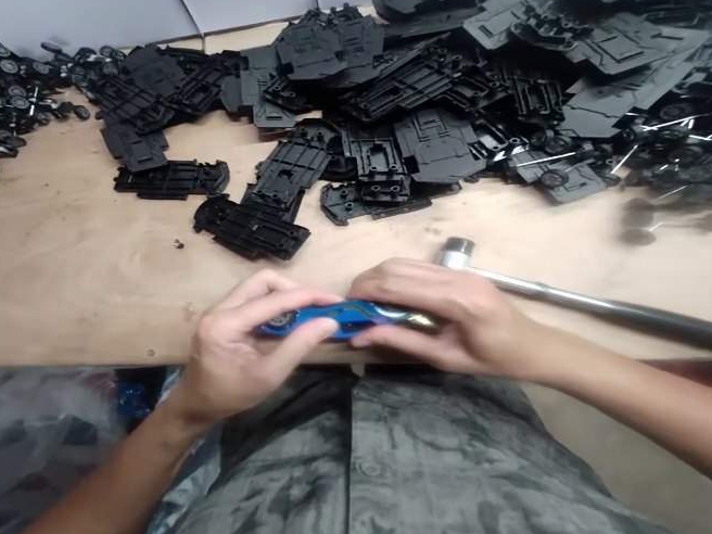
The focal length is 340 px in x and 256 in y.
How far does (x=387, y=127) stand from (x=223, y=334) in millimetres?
275

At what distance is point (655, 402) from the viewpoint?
233mm

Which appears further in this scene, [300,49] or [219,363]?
[300,49]

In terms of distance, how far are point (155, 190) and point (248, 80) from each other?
0.577 ft

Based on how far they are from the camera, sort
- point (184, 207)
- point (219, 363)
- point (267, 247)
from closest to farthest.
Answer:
1. point (219, 363)
2. point (267, 247)
3. point (184, 207)

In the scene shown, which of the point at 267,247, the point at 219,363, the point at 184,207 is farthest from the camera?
the point at 184,207

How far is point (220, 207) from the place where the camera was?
0.31 m

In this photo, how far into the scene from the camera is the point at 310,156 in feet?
1.02

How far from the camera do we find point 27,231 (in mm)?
318

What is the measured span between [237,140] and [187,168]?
6.7cm

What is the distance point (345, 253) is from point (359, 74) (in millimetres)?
221

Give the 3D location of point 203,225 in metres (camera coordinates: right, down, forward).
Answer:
(-0.151, -0.055, 0.311)

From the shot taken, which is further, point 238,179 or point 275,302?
point 238,179

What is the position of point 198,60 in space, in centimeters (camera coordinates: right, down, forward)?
(-18.6, -32.7, 34.6)

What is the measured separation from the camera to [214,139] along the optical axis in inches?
13.17

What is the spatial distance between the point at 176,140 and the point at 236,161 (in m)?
0.08

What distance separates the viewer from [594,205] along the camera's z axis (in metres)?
0.32

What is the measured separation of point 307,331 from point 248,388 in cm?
5.6

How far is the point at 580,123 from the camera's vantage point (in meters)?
0.29

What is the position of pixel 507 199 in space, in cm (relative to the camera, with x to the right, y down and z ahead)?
(13.4, -8.3, 32.1)

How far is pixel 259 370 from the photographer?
209 mm

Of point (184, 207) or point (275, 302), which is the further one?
point (184, 207)

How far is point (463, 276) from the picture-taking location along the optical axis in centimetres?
22.5
